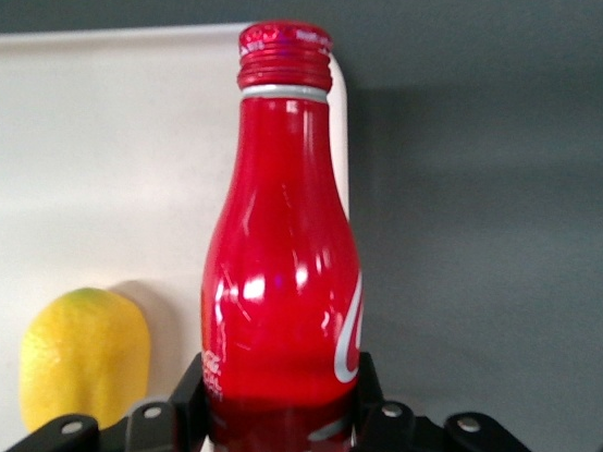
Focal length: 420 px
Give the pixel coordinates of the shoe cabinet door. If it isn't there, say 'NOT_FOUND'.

NOT_FOUND

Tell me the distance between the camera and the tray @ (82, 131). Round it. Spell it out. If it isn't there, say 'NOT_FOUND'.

Eight inches.

